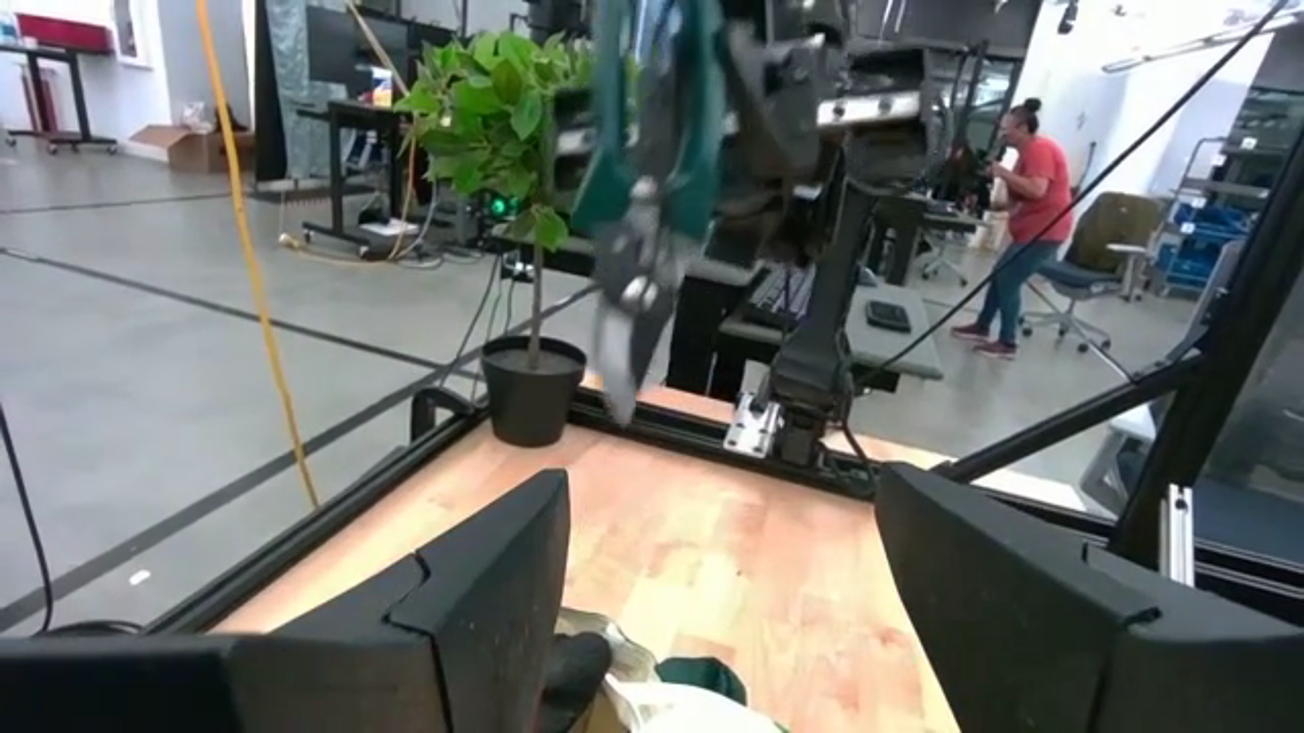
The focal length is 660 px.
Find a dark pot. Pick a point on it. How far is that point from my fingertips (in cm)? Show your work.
Where the fingertips would meet: pixel (718, 488), depth ≈ 11.0 cm
Dark pot: pixel (532, 396), depth ≈ 72.4 cm
Forward = object depth - fingertip depth = 72.4 - 11.0 = 61.4 cm
Right of the fingertips ≈ -14.6 cm
Down from the fingertips ≈ 0.6 cm
Straight-line distance = √(forward² + right² + down²) = √(61.4² + (-14.6)² + 0.6²) = 63.1 cm
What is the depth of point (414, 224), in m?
5.159
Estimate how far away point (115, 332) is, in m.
2.922
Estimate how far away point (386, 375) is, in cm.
298.2
